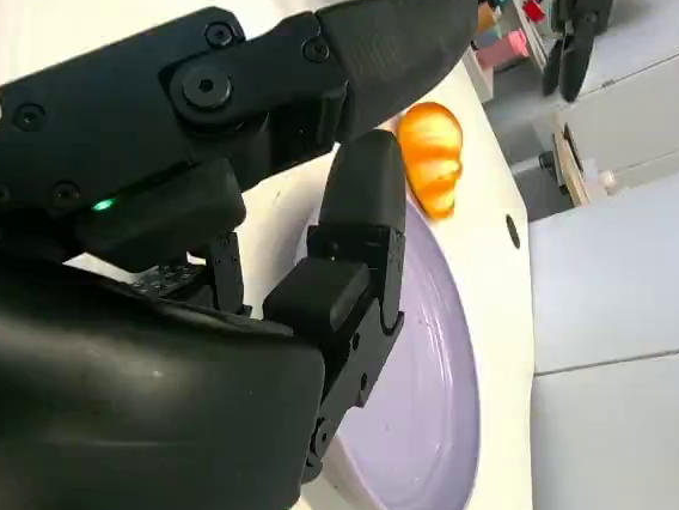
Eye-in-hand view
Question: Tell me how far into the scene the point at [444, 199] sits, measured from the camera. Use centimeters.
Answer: around 39.0 cm

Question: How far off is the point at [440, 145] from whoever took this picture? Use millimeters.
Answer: around 373 mm

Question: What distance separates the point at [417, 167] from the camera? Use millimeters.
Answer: around 375 mm

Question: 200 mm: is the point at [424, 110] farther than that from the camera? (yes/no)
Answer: yes

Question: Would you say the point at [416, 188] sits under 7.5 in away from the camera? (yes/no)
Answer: no

